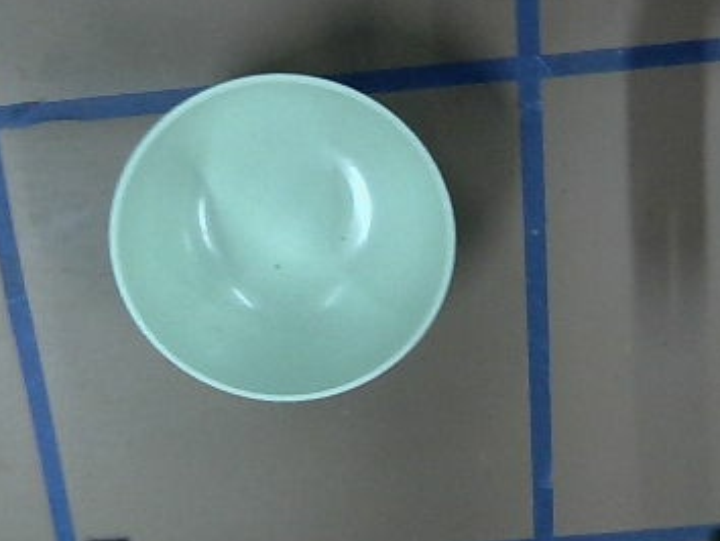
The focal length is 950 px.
Would a ruler show the green bowl @ (285,216) as wider than 20 cm?
no

Camera-to-green bowl @ (285,216) range? I need it in centimeters.
I'd say 41.8 cm.

